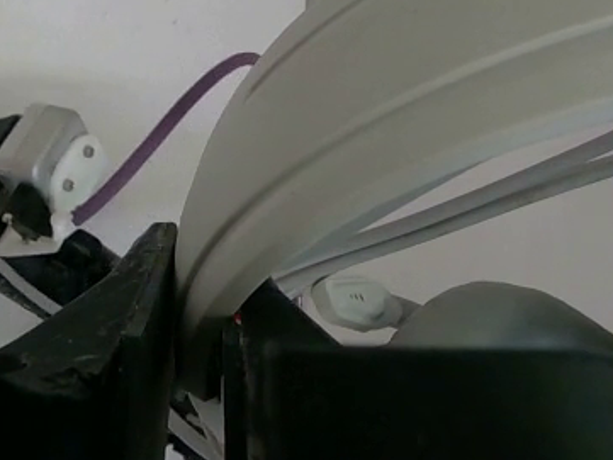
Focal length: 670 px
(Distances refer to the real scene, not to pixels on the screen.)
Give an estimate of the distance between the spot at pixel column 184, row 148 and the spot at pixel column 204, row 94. Approx. 66 mm
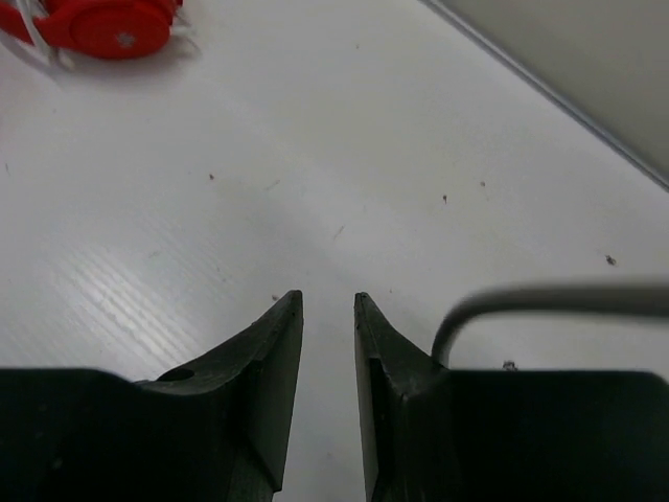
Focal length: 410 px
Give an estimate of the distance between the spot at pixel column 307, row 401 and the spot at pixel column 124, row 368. Approx. 113 mm
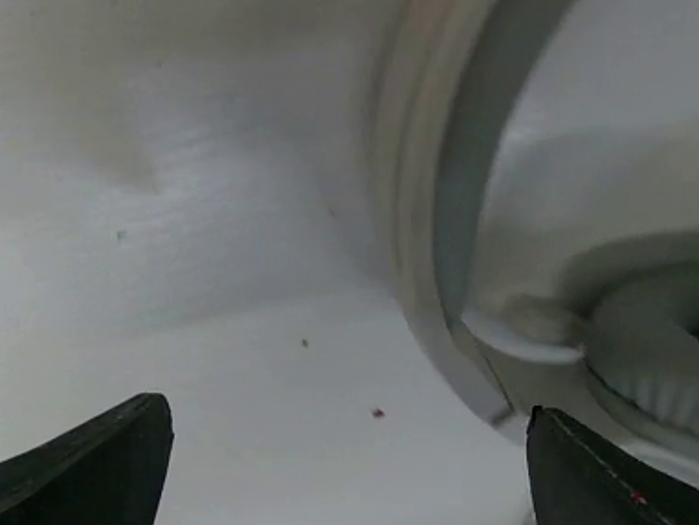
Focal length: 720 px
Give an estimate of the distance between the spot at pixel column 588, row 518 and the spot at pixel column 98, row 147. Approx. 133 mm
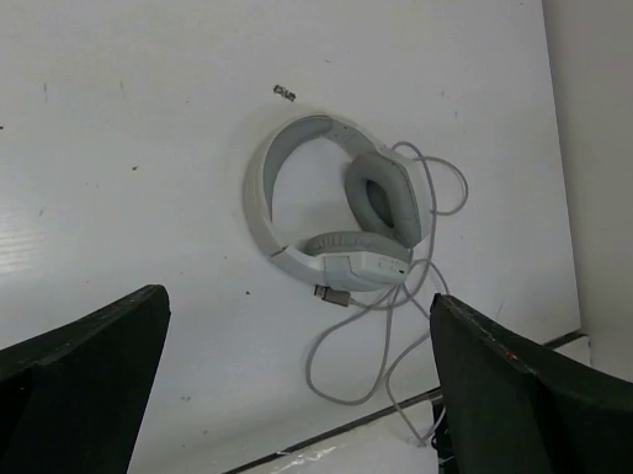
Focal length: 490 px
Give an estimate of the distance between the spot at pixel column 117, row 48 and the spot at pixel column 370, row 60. Approx. 308 mm
